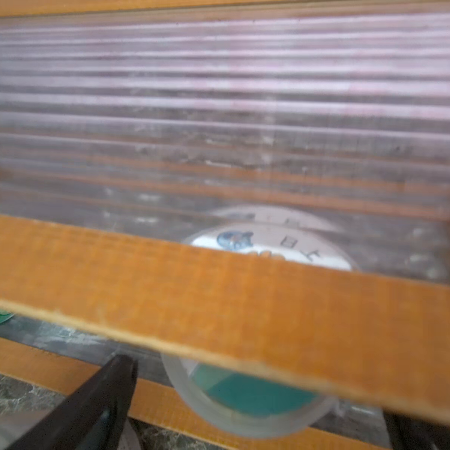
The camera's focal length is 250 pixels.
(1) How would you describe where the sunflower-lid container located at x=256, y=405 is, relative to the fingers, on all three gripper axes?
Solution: 0 cm right / 0 cm down / 1 cm back
